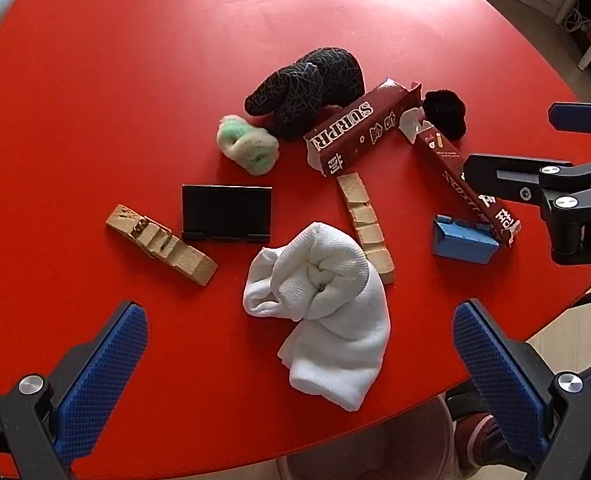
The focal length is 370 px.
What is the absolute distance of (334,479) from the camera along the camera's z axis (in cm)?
48.8

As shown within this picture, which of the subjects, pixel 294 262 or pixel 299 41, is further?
pixel 299 41

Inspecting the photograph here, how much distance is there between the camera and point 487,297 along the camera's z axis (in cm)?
16.6

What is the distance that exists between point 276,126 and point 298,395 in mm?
132

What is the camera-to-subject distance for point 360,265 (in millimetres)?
120

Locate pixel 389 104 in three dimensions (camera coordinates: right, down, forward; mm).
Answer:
(53, -76, 192)

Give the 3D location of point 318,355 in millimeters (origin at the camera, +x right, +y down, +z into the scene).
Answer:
(8, 41, 127)

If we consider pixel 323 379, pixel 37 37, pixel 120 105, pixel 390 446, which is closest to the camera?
pixel 323 379

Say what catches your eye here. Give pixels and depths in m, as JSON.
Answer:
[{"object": "red table", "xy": [154, 51], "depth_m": 0.217}]

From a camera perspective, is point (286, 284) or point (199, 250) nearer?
point (286, 284)

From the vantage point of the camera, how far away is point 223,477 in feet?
1.640

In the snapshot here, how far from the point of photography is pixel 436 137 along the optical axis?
187 millimetres

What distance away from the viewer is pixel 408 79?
0.752ft

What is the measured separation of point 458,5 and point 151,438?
43.4cm

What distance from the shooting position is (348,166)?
18.8 centimetres

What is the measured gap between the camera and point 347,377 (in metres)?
0.123

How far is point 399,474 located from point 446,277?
1.337 ft

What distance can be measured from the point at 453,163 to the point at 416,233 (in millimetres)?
44
